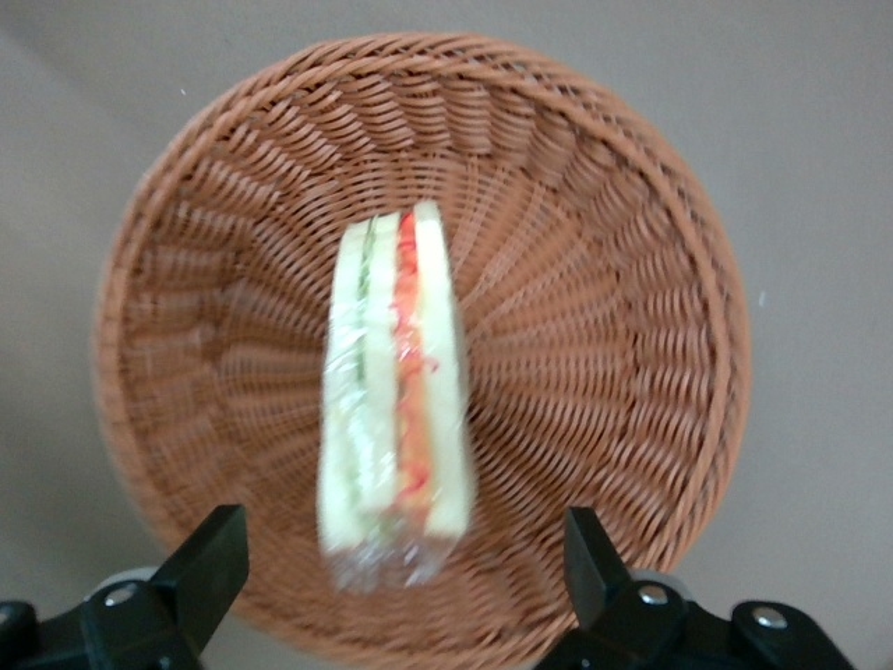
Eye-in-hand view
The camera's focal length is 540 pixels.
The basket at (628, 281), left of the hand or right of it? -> Right
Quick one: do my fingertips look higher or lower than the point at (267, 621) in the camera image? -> Higher
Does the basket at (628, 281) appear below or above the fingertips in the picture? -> Above
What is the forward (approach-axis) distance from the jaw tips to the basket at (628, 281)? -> ~11.4 centimeters
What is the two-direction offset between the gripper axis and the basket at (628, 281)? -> 10.1 centimeters to the right, 6.4 centimeters up
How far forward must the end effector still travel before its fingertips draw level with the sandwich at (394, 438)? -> ~2.4 centimeters
